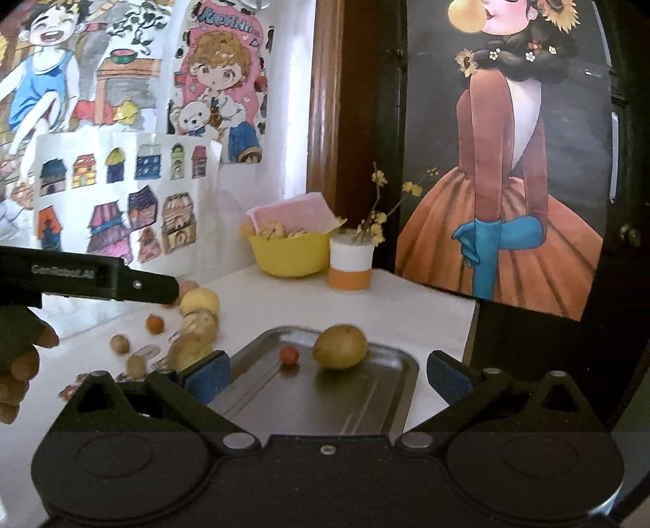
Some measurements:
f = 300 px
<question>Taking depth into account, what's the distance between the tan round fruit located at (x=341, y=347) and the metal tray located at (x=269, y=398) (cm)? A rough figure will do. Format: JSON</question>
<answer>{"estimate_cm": 10}</answer>
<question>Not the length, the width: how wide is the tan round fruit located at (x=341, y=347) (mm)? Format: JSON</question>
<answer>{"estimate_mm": 63}</answer>
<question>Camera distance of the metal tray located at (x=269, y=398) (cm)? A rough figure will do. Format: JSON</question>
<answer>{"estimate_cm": 30}</answer>
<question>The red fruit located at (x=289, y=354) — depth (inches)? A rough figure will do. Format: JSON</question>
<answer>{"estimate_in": 14}</answer>
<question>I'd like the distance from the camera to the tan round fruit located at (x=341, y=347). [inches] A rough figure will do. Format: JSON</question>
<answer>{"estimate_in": 13}</answer>
